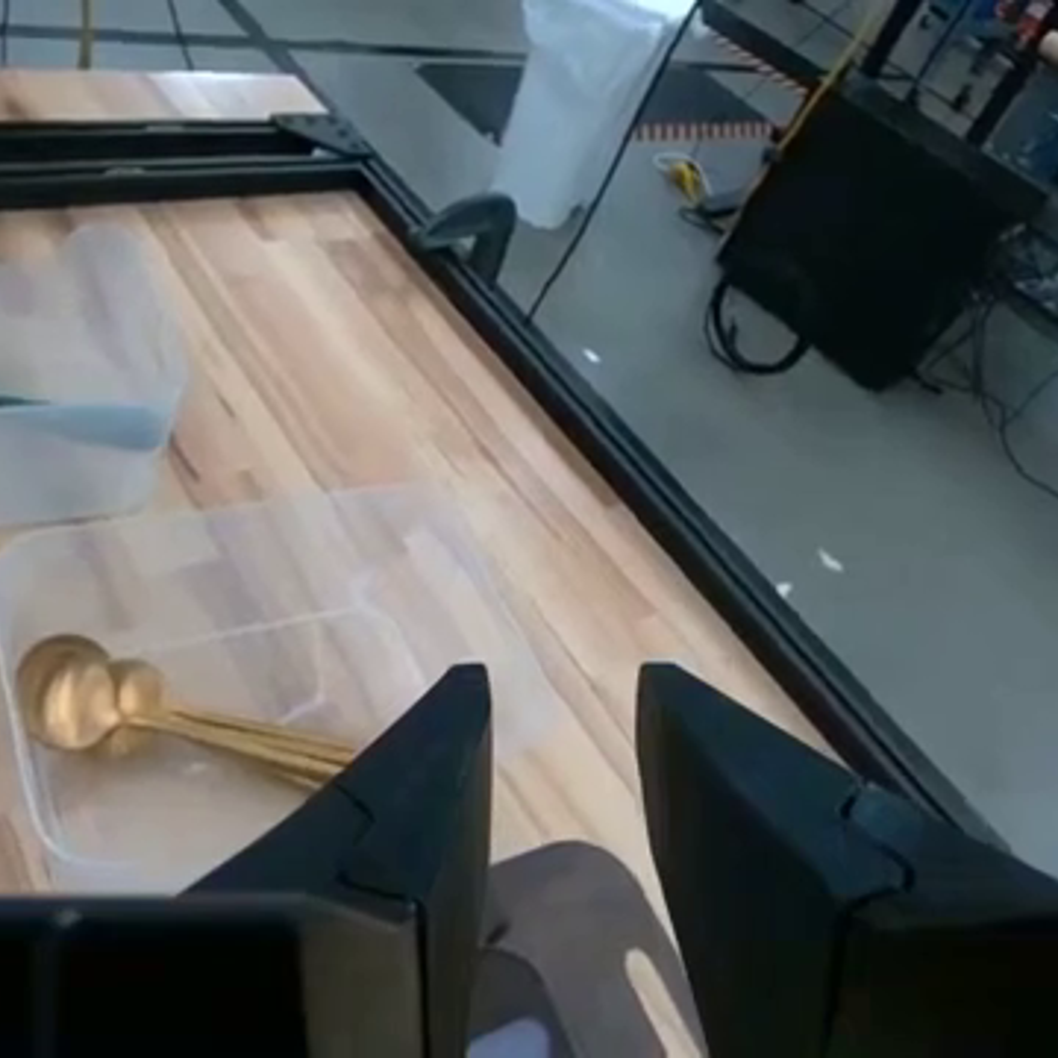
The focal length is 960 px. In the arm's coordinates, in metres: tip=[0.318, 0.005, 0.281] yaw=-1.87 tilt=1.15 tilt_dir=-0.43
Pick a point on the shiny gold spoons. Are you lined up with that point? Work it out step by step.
Shiny gold spoons: pixel (186, 721)
Going straight down, the gripper lands: below the image
Error right in the image ~ -0.062 m
Error up in the image ~ 0.161 m
Image right, in the arm's axes = (cos(yaw), sin(yaw)) = (cos(-1.87), sin(-1.87)) = (-0.295, -0.956)
Image up, in the arm's axes = (-sin(yaw), cos(yaw)) = (0.956, -0.295)
Move = error right * image right + error up * image up = -0.062 * (-0.295, -0.956) + 0.161 * (0.956, -0.295) = (0.172, 0.012) m
Target = tip + move = (0.318, 0.005) + (0.172, 0.012) = (0.490, 0.017) m
Distance to move = sqrt(0.172**2 + 0.012**2) = 0.172 m
Lined up (within 0.02 m)? 0.172 >= 0.02, so no
